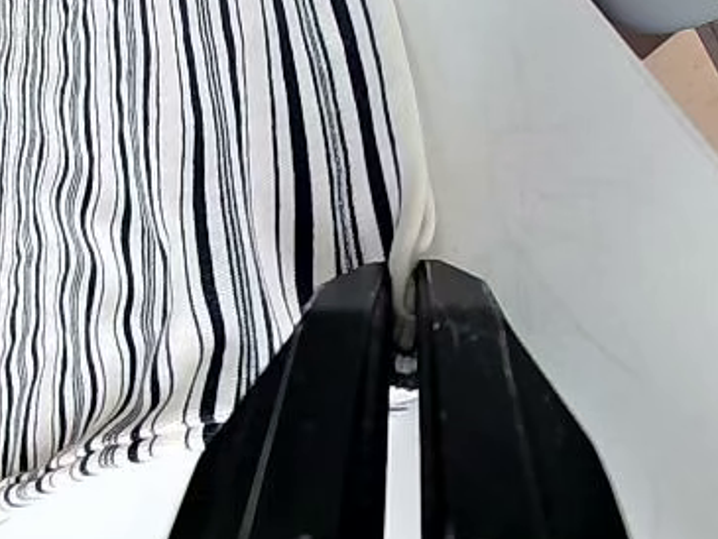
The camera depth at the point at (166, 274) is 5.6 in.
The point at (473, 73) has a depth from the camera of 4.5 in.
Checking the point at (172, 81) against the point at (382, 185), the farther from the camera turns out to be the point at (172, 81).
The depth of the point at (28, 142) is 9.2 in.
The depth of the point at (99, 28) is 8.6 in.
Measured point to point, the point at (382, 185) and the point at (99, 28) are 6.2 in apart.
The distance from the camera to the point at (199, 329) is 5.1 in.
